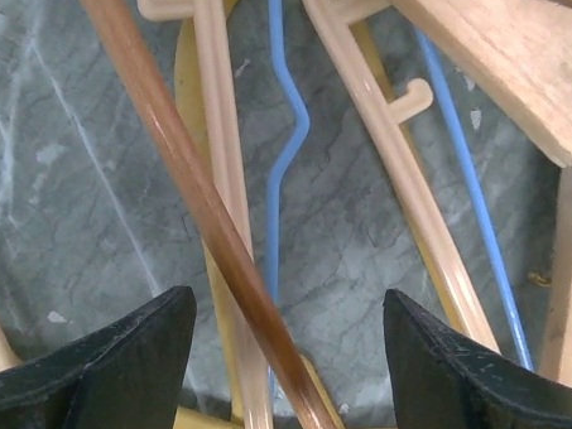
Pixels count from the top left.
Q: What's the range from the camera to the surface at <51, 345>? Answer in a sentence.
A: It's roughly 16.7 centimeters from the lens.
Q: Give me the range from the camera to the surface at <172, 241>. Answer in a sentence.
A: It's 16.8 centimeters away.
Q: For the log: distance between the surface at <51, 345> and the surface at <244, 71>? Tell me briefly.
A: 11.2 centimeters
